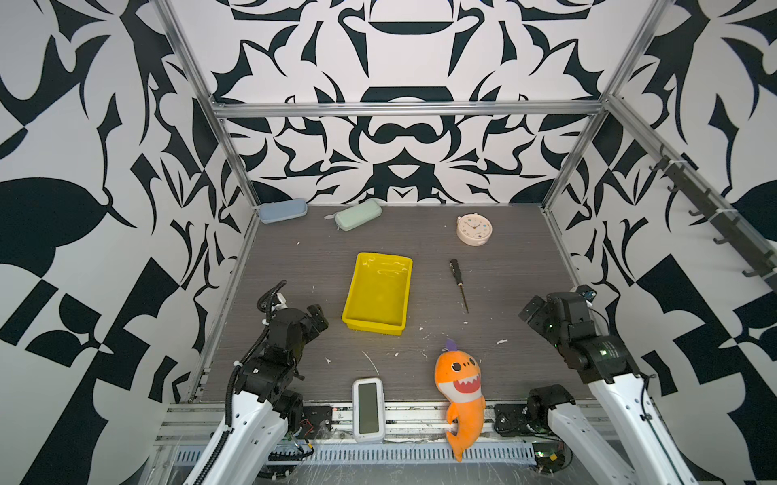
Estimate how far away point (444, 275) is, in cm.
103.1
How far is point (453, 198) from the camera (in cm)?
126.0
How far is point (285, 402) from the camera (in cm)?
65.5
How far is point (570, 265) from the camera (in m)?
1.113
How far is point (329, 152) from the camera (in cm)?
109.8
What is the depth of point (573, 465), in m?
0.698
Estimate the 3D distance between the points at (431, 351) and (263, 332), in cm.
47.4
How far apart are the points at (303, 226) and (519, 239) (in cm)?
81.6
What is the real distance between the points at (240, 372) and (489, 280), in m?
0.768
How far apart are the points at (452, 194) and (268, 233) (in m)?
0.747
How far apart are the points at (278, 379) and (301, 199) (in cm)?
82.4
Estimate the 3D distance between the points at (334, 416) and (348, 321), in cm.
23.2
